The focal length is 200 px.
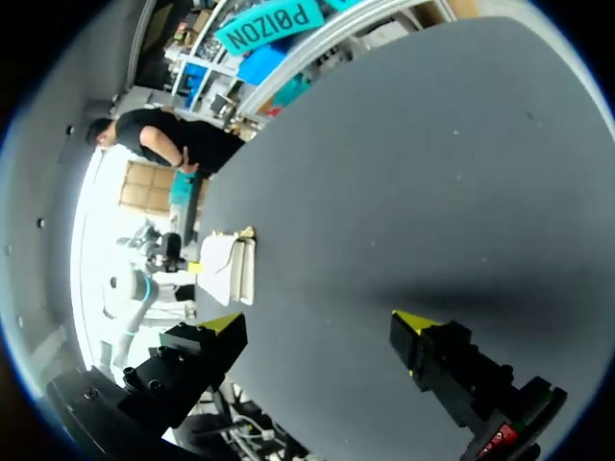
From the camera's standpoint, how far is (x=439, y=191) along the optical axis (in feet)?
0.527

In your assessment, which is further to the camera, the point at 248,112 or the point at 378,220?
the point at 248,112

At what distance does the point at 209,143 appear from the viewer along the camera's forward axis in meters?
0.961

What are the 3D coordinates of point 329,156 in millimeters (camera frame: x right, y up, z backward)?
(16, 117, -273)

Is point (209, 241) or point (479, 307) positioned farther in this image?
point (209, 241)

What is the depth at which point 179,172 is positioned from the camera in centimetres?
126.1

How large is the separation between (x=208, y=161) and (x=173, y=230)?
1.023m

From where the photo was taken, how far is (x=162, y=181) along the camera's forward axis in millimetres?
2473

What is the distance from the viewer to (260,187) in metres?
0.409

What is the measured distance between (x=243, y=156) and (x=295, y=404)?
24.26 inches

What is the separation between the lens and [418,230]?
17.4cm

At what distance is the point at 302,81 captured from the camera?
5.003 feet

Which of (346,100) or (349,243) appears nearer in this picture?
(349,243)

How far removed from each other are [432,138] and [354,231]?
0.447 feet

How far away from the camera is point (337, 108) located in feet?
0.895

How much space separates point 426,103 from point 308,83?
1.905 m

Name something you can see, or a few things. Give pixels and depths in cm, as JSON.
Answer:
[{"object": "bag", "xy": [231, 269], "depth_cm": 34.5}]

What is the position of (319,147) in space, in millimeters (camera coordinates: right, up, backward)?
(2, 139, -289)
